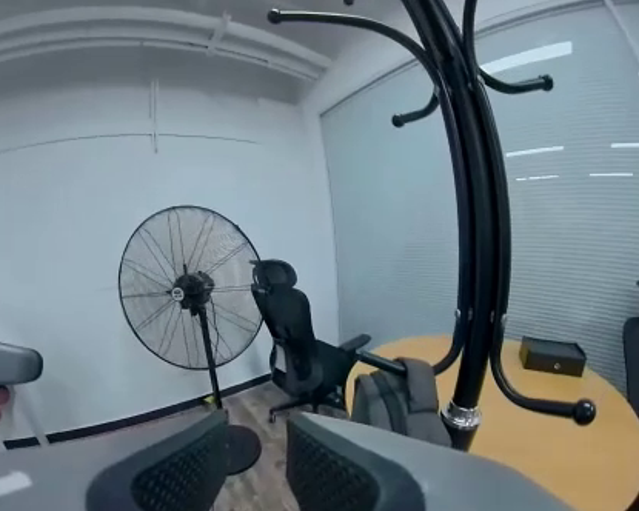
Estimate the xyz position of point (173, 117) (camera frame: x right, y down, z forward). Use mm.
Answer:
(-976, -1054, 1401)

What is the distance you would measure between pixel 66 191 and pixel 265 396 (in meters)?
2.079

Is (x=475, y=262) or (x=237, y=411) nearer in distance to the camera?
(x=475, y=262)

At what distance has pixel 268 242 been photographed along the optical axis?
180.5 centimetres

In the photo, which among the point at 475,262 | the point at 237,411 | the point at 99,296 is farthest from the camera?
the point at 237,411

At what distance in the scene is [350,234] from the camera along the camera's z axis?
1.865 m

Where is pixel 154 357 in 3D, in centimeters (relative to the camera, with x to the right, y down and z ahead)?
(-109.1, 66.8, 120.1)

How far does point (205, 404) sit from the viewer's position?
1.415 m

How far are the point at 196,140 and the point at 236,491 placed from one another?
2225mm

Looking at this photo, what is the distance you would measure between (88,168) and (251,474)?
2097 millimetres

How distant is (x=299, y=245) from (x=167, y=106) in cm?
148.5

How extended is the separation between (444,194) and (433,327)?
0.776 m

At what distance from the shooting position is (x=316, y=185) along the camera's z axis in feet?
6.745

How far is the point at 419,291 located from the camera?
1474 millimetres

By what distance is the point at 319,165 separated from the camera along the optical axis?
200.9 cm

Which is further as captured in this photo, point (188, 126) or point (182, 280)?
point (188, 126)

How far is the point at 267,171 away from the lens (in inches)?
72.91

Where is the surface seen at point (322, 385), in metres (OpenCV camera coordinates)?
(0.041, 0.684, 1.131)

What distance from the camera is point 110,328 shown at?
1.032 meters

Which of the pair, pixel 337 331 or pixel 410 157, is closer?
pixel 410 157

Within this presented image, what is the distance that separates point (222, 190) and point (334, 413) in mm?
1799

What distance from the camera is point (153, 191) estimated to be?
129.1cm

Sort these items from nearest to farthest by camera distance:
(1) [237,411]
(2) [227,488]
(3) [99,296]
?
1. (2) [227,488]
2. (3) [99,296]
3. (1) [237,411]
